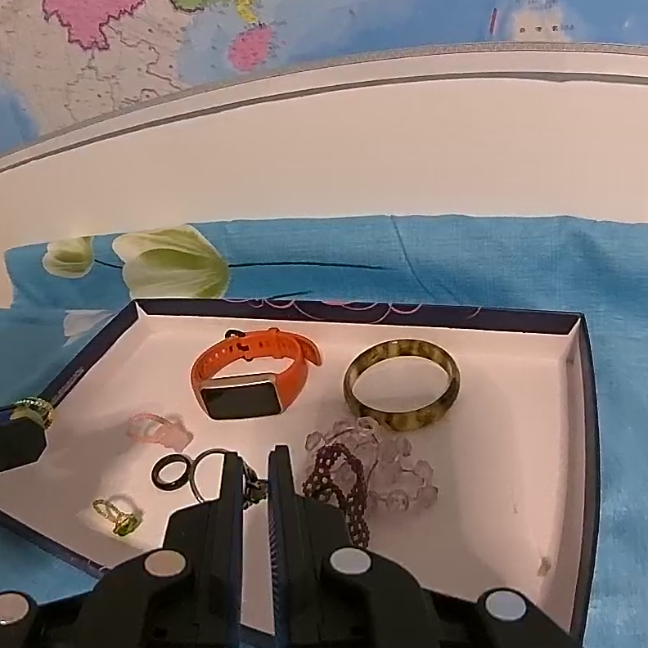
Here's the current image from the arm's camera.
The orange smartwatch at [236, 395] measures 7.0 centimeters across.
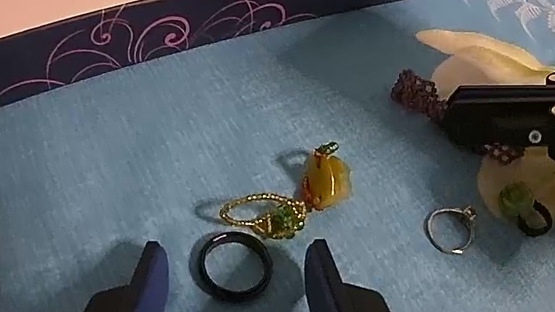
The yellow pendant at [326, 185] measures 1.7 centimeters across.
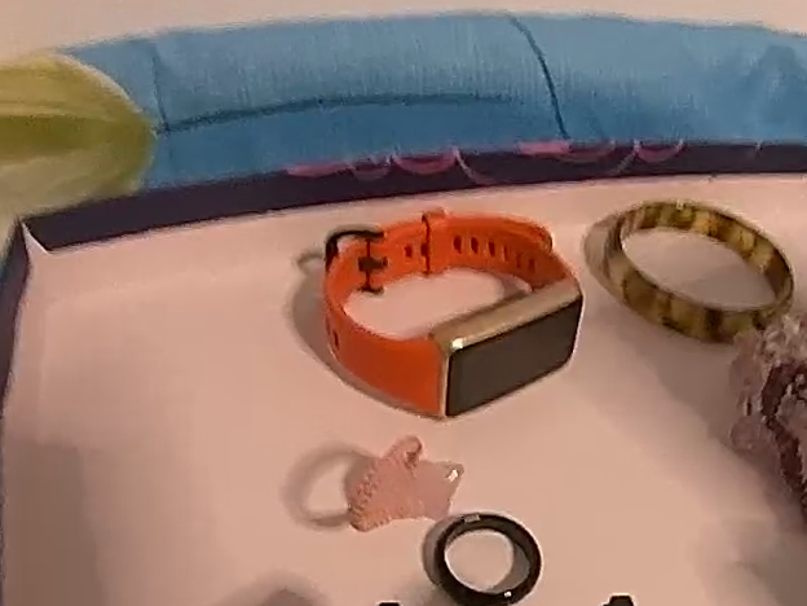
The orange watch at [468, 361] measures 6.2 centimeters across.
